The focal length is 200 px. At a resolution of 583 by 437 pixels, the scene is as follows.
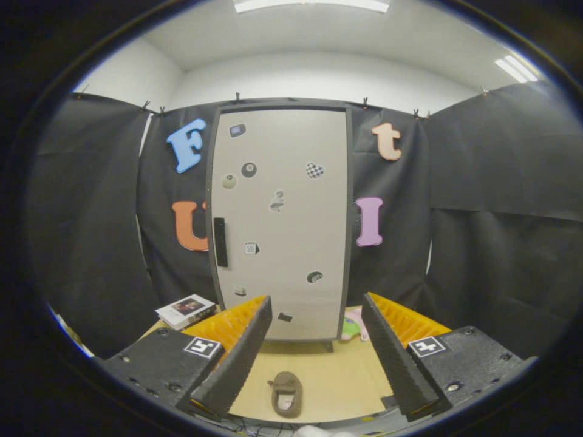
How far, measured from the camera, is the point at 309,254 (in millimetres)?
506

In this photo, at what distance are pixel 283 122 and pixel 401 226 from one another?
0.94 meters

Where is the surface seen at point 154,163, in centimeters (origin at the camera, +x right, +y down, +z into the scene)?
(-84.5, -38.9, 96.1)

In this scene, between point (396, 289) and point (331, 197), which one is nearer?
point (331, 197)

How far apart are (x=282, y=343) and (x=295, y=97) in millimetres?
1491

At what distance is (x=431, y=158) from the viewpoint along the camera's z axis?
99.9 centimetres

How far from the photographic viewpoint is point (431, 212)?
1035 millimetres

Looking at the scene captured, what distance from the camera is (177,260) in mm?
960

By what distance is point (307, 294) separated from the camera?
0.52 m

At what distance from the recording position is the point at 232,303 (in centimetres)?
53.4

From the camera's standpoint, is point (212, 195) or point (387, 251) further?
point (387, 251)

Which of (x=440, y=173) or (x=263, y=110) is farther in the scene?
(x=440, y=173)

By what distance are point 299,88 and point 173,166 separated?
0.94m

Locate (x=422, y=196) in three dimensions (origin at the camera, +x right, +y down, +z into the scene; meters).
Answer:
(0.807, -0.169, 1.036)

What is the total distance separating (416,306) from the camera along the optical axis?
1069mm

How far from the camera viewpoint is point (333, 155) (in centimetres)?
47.9

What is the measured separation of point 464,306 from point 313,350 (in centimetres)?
85.3

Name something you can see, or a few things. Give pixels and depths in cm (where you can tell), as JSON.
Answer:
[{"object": "small white box", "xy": [186, 311], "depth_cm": 68.4}, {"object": "wooden table", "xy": [336, 379]}, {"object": "tall grey shoe cabinet", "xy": [280, 225], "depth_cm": 50.1}, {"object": "brown slipper", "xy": [286, 394]}, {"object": "black vertical handle", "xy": [220, 242], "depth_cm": 50.4}]
